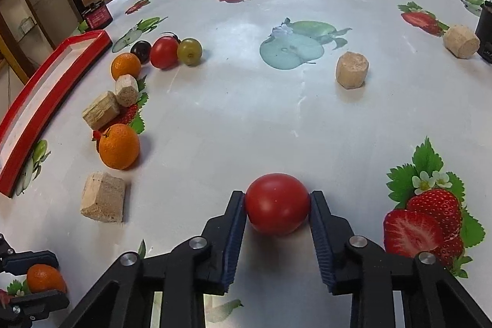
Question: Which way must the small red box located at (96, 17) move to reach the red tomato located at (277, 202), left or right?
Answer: right

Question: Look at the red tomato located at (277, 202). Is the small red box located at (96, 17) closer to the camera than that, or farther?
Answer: farther

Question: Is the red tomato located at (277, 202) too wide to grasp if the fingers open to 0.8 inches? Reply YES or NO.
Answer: YES

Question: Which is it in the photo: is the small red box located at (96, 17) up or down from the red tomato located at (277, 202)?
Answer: up

